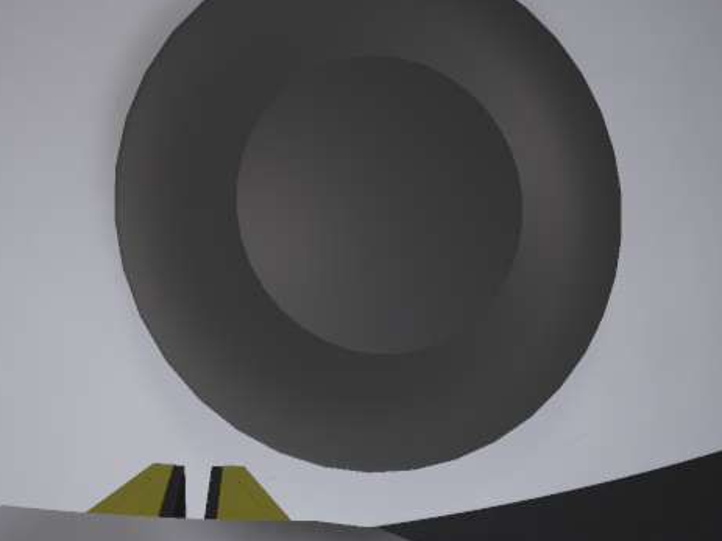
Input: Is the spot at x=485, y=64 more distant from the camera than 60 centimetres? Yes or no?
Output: no
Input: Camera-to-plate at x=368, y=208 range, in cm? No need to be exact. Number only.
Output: 27
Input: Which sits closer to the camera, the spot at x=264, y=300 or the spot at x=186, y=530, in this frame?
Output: spot at x=186, y=530
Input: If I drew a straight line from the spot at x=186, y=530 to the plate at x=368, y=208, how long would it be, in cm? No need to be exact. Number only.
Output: 22
